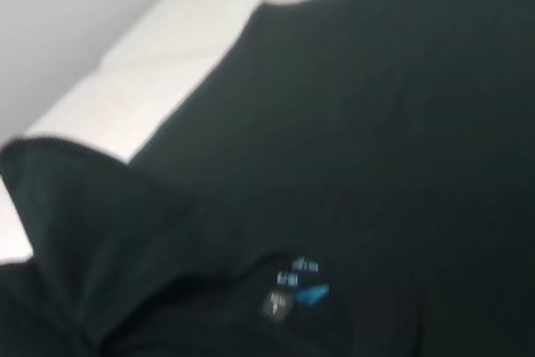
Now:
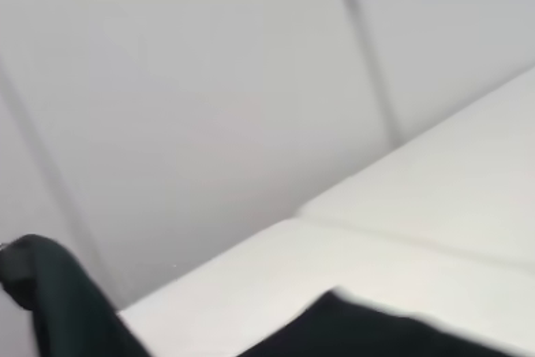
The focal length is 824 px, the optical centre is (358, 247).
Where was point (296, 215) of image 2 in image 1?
[100, 68]
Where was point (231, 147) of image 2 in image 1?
[7, 11]
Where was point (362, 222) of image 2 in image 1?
[166, 45]
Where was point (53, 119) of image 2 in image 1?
out of view
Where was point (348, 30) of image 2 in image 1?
out of view
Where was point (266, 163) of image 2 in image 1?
[52, 21]
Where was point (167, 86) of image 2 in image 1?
out of view
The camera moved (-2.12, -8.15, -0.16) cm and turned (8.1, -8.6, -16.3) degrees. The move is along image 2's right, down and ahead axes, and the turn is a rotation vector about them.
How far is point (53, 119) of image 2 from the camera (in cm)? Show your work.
Same point in image 1: out of view, so can't triangulate
Depth: about 90.6 cm
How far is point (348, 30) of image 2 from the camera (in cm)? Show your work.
Same point in image 1: out of view, so can't triangulate
Depth: about 99.7 cm
